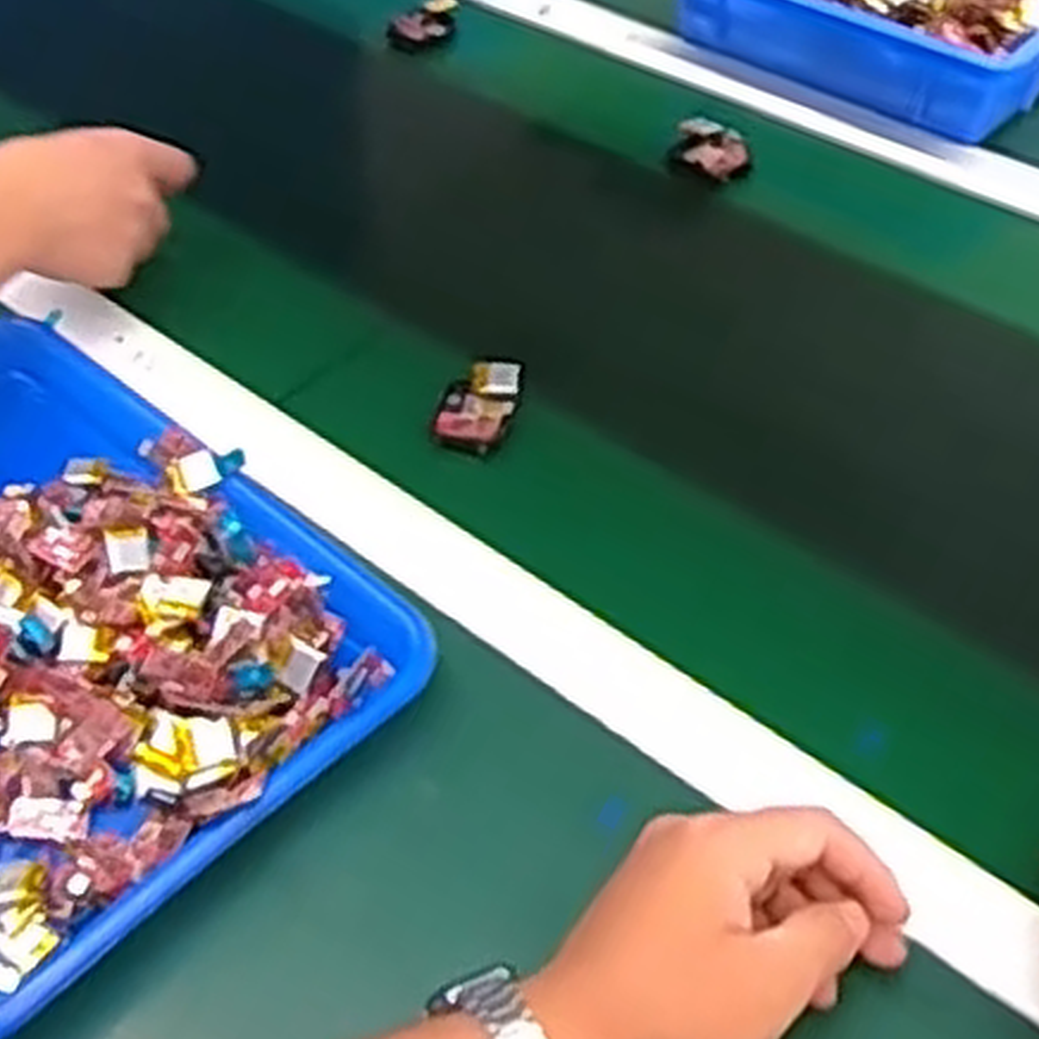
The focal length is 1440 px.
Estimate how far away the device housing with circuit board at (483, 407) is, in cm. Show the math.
Opposite edges: (497, 358), (459, 451)
Real size: about 5.1 cm
Size in pixels = sqrt((497 - 459)^2 + (451 - 358)^2) = 100 px
Depth = focal length * real size / size in pixels = 1440 * 5.1 / 100 = 73.4 cm
